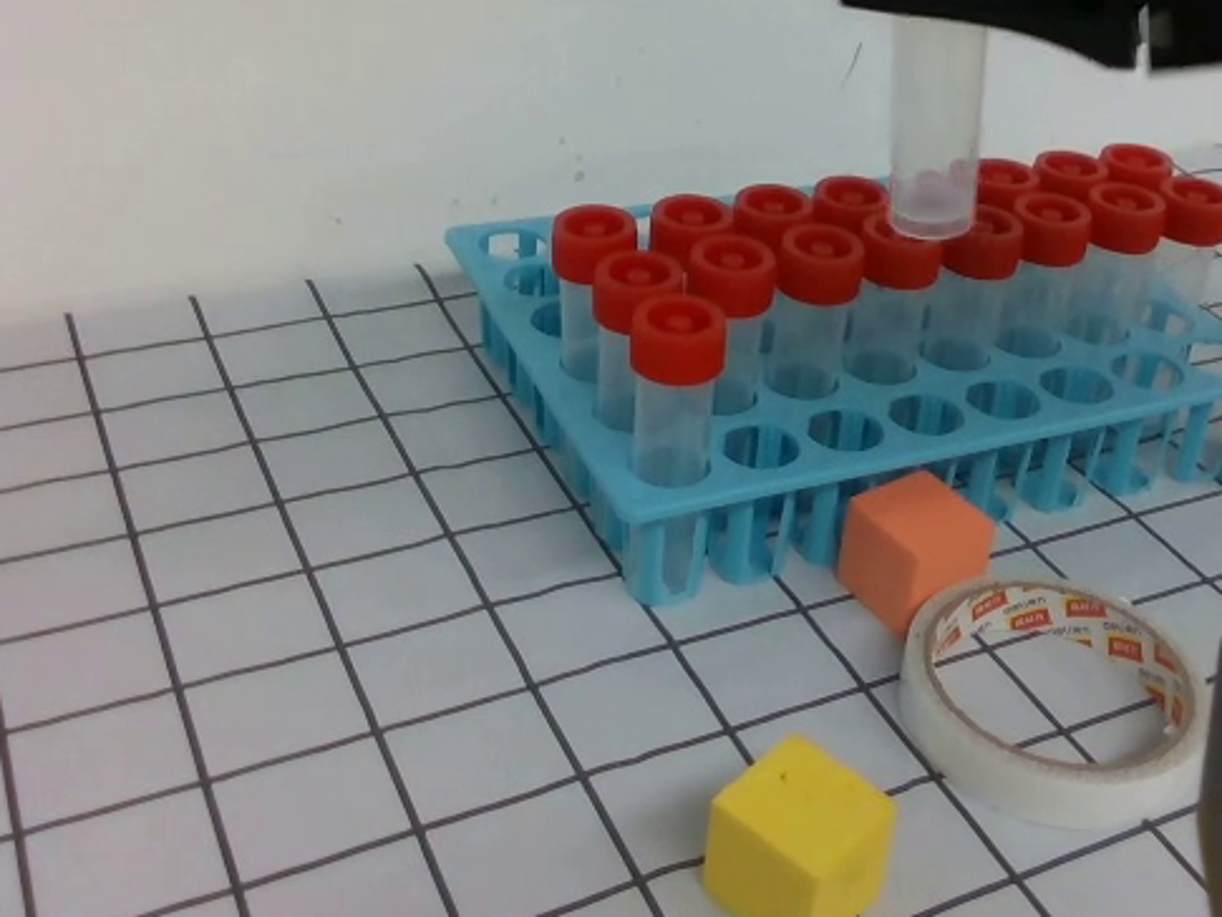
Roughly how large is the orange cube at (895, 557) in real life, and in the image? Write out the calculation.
Real size ≈ 4.8 cm
Edge pixels: (856, 597), (958, 495)
Size in the image = √((958 − 856)² + (597 − 495)²) = 144 px
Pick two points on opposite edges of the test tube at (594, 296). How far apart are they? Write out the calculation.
Real size ≈ 5.9 cm
Edge pixels: (594, 205), (594, 379)
Size in the image = 379 − 205 = 174 px
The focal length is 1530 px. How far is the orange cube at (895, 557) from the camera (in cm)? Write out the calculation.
Depth = focal length × real size / size in the image = 1530 × 4.8 / 144 = 51.0 cm
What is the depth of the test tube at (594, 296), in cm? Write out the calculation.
Depth = focal length × real size / size in the image = 1530 × 5.9 / 174 = 51.9 cm
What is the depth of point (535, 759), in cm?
44.1
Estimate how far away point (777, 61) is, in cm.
73.4
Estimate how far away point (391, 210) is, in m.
0.676
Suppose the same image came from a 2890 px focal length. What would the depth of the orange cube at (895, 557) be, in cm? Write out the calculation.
Depth = focal length × real size / size in the image = 2890 × 4.8 / 144 = 96.3 cm
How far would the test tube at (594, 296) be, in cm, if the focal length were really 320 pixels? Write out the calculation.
Depth = focal length × real size / size in the image = 320 × 5.9 / 174 = 10.9 cm
